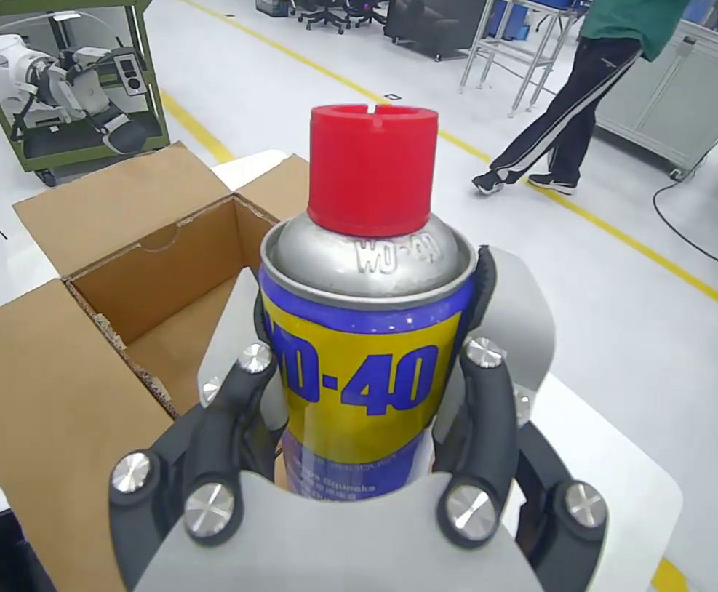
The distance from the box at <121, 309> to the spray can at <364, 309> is 19 inches.
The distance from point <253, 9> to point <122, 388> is 210 inches.
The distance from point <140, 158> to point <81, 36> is 66 inches.
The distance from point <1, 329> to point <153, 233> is 7 inches.
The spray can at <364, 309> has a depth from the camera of 3 inches.
